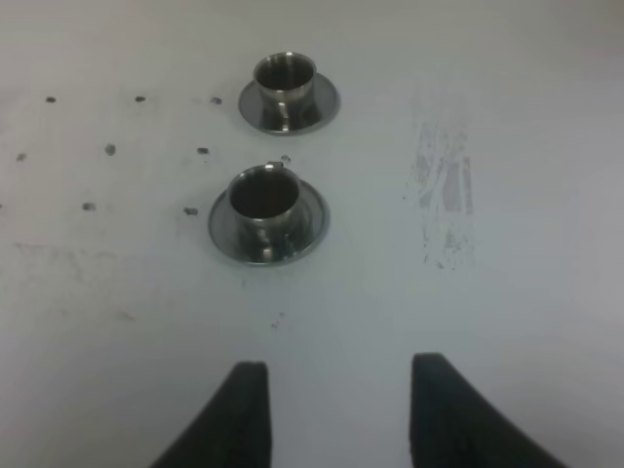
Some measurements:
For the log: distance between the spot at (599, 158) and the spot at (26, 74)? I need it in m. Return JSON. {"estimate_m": 0.572}
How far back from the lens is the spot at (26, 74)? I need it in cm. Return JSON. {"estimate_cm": 63.3}
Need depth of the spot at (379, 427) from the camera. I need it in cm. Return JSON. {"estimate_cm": 36.6}
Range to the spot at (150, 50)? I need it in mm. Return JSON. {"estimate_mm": 648}
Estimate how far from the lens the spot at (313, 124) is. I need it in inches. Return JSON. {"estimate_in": 21.5}
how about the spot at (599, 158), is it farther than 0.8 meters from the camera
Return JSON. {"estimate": false}
